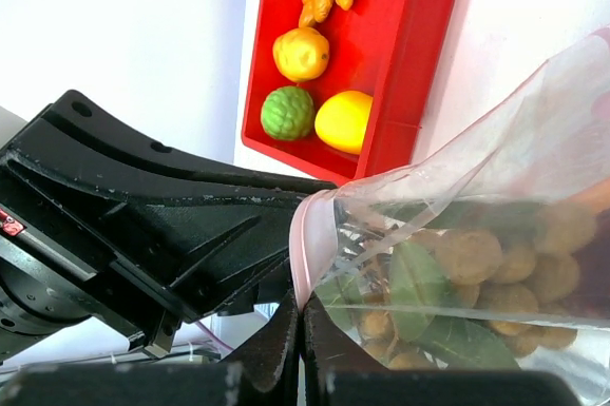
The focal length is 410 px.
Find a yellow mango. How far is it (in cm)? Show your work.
Position in the image: (343, 118)
Opposite edges: (334, 149), (349, 90)
Size in the image = √((349 - 334)² + (149 - 90)²) = 61 px
Actual size ≈ 6.3 cm
Depth = focal length · actual size / size in the image = 410 · 6.3 / 61 = 42.3 cm
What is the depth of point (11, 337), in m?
0.206
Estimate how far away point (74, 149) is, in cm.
14.6
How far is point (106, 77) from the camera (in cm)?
70.9
